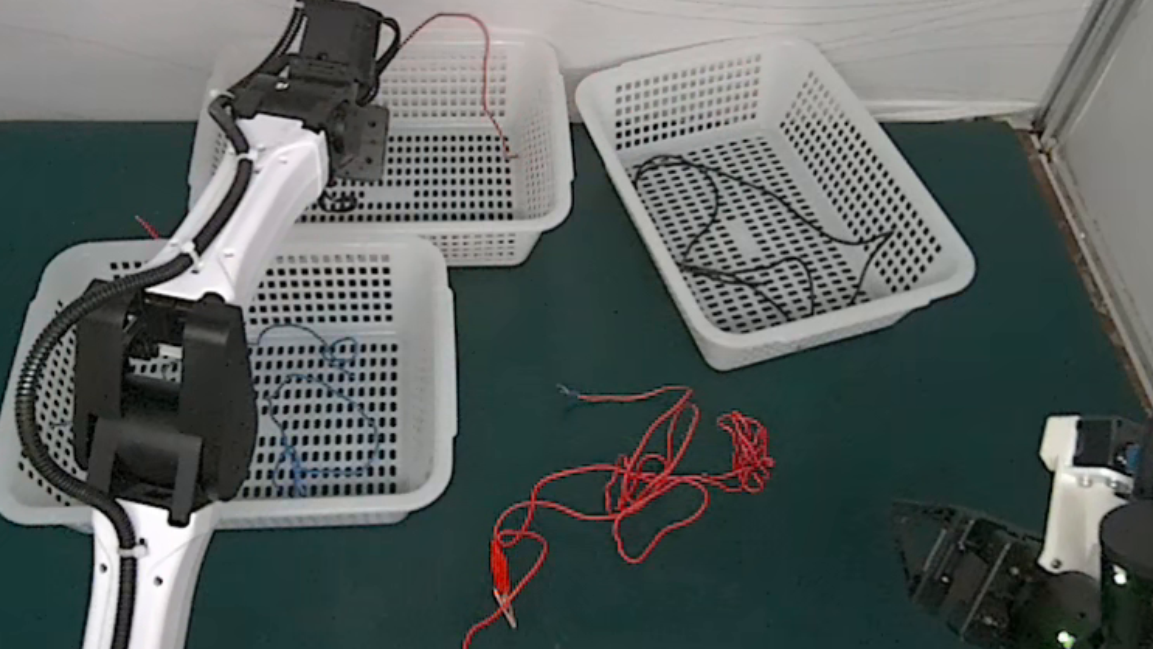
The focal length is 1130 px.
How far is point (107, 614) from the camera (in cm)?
65.3
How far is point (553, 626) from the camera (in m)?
0.898
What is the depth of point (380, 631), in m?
0.878
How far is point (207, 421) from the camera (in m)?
0.637
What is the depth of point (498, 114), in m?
1.232
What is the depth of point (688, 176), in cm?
119.4
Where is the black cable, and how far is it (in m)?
(750, 232), 1.143 m
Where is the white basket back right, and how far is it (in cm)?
(688, 142), 122.0 cm
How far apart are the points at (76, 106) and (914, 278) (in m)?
0.890
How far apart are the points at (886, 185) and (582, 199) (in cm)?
29.2
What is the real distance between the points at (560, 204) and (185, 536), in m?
0.505
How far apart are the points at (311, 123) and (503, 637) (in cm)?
42.5
